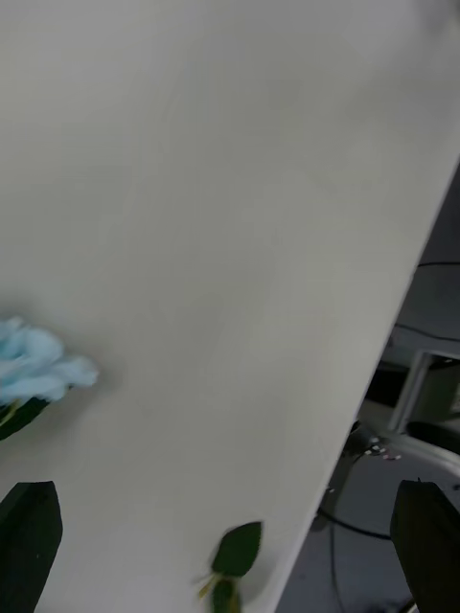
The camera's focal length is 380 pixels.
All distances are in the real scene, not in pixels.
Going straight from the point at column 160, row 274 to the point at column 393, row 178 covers 33.2cm.
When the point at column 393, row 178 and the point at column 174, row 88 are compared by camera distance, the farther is the point at column 393, row 178.
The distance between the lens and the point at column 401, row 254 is 46.1cm.
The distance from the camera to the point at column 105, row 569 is 28.3cm.
